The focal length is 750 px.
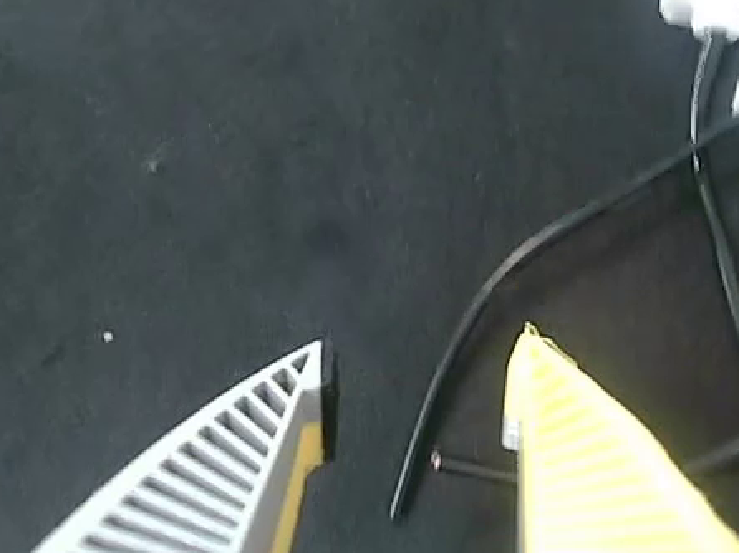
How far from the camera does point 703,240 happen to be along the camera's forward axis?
7.20 inches

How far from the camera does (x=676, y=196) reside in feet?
0.616

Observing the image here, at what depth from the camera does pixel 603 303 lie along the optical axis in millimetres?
181

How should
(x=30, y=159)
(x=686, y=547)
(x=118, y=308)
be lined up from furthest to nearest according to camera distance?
(x=30, y=159) → (x=118, y=308) → (x=686, y=547)

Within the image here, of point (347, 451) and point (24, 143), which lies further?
point (24, 143)

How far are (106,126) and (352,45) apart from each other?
0.251 ft

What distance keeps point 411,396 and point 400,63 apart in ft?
0.314

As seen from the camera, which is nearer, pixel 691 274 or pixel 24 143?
pixel 691 274

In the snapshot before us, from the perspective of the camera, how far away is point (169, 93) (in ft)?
0.727

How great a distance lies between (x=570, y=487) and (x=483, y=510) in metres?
0.077

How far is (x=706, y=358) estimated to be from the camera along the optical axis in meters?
0.173

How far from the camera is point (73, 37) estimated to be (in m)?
0.235

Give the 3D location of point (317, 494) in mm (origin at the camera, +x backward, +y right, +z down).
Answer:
(-176, -12, 49)

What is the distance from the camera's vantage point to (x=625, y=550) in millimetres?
85

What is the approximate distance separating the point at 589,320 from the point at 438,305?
0.036 m

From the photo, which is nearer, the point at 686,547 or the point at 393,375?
the point at 686,547

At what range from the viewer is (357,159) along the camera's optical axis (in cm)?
20.4

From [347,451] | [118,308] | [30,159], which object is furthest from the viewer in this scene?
[30,159]

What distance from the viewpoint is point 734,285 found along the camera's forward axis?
17.7 centimetres

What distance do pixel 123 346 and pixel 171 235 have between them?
32 mm

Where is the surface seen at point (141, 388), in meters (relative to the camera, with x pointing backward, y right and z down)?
(-0.191, -0.057, 0.028)

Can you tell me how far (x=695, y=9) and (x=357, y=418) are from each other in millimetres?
139

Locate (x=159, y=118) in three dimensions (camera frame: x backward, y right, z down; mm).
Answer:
(-219, -62, -46)
